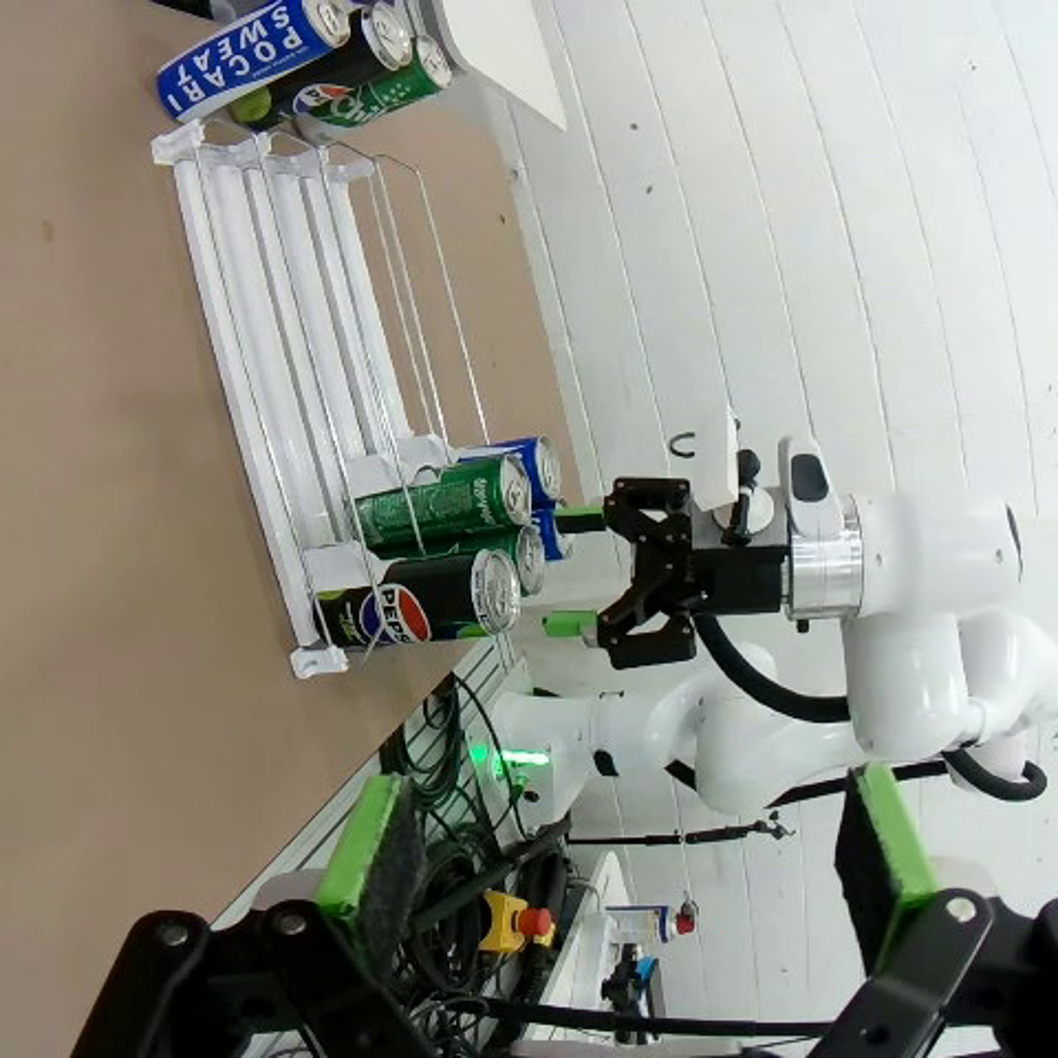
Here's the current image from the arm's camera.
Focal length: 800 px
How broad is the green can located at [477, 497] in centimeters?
About 4.3 cm, judging by the image.
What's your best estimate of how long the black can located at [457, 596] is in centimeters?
13.4 cm, roughly.
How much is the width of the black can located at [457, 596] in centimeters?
5.0 cm wide.
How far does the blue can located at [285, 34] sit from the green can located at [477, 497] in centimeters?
Close to 33.2 cm.
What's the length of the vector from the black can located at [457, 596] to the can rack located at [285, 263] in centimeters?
I get 28.7 cm.
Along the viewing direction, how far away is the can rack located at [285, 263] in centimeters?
Approximately 56.0 cm.
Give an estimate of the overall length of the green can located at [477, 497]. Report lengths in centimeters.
It's about 12.9 cm long.
